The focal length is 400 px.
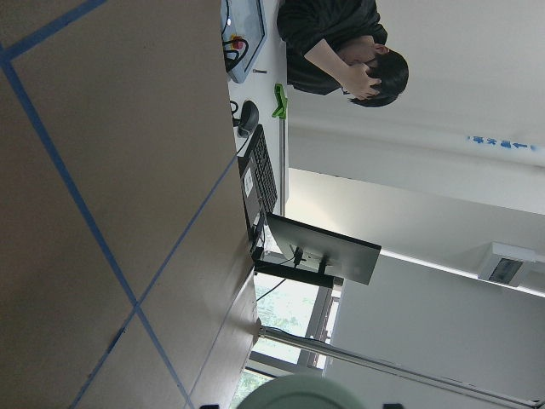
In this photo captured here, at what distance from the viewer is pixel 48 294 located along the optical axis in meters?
0.43

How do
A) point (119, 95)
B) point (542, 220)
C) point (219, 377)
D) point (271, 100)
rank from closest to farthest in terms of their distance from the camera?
1. point (119, 95)
2. point (219, 377)
3. point (271, 100)
4. point (542, 220)

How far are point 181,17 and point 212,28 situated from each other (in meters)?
0.10

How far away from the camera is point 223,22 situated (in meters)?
0.84

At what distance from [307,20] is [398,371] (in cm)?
118.8

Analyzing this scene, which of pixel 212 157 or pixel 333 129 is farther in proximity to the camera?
pixel 333 129

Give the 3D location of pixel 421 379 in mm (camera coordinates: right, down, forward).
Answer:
(503, 584, 1329)

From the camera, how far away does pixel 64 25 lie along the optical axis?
1.238 feet

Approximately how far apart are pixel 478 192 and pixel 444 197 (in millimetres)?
195

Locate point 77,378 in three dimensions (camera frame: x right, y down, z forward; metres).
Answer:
(-0.249, 0.220, 0.503)

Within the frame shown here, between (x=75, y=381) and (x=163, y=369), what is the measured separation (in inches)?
10.05

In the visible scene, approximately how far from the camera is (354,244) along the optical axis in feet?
3.37

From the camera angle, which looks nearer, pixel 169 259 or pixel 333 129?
pixel 169 259

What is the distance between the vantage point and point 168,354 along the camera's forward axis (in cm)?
74.6

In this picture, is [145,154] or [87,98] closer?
[87,98]

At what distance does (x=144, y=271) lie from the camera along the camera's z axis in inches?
23.79

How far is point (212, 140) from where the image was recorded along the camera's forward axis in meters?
0.74

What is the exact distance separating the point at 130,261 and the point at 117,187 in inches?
4.66

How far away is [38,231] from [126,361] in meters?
0.30

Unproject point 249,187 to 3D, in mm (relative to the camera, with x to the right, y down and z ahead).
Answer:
(-66, -54, 1104)

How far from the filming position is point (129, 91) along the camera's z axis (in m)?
0.49

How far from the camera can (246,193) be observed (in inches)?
43.19

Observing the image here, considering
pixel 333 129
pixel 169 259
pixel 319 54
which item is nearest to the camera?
pixel 169 259
